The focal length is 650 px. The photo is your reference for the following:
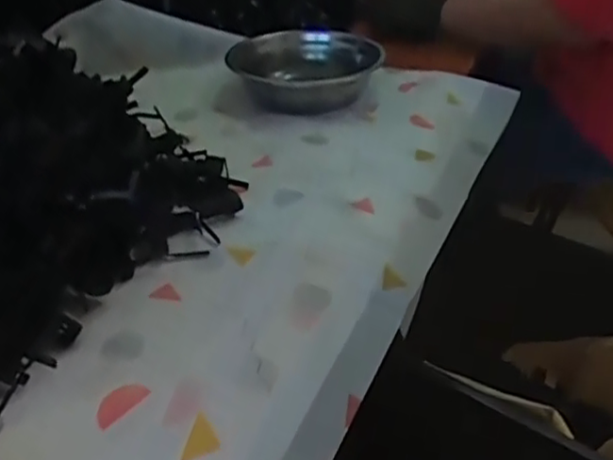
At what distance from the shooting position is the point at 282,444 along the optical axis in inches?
16.18

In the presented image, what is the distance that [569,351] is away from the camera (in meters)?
1.087

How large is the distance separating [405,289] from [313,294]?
3.00 inches

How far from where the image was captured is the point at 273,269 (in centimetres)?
55.6

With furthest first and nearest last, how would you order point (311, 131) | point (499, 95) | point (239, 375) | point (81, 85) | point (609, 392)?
point (609, 392)
point (499, 95)
point (311, 131)
point (81, 85)
point (239, 375)

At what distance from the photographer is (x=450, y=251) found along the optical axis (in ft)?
3.114

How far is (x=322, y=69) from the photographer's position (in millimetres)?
898

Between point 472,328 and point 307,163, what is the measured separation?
50.0 cm

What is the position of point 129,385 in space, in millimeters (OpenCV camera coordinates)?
(-122, 107, 445)

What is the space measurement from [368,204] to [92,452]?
339 millimetres

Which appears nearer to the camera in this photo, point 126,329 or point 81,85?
point 126,329

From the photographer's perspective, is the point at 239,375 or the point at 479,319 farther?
the point at 479,319

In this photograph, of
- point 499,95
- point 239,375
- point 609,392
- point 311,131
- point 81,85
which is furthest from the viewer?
point 609,392

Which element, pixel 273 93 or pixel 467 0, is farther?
pixel 467 0

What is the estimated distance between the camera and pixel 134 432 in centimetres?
41.3

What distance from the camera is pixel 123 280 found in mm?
550

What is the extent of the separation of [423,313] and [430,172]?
387 mm

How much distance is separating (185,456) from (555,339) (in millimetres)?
862

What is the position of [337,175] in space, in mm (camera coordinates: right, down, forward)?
(34, -60, 713)

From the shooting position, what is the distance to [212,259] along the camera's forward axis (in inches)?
22.59

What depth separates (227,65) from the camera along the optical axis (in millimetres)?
836

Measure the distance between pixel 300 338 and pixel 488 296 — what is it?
612 mm

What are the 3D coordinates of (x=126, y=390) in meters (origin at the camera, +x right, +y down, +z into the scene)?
(-0.122, 0.110, 0.441)
